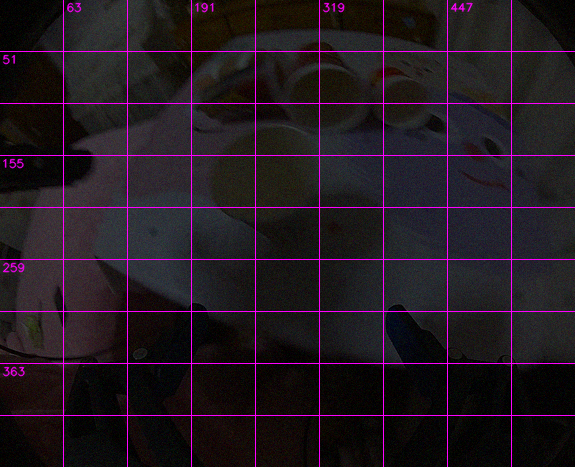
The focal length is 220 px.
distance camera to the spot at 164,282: 20.5 centimeters
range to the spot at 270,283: 18.9 centimeters
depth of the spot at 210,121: 26.5 centimeters
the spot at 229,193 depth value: 13.8 centimeters
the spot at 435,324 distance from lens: 15.7 centimeters
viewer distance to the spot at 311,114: 21.3 centimeters
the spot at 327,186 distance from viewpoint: 20.7 centimeters
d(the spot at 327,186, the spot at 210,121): 20.6 centimeters
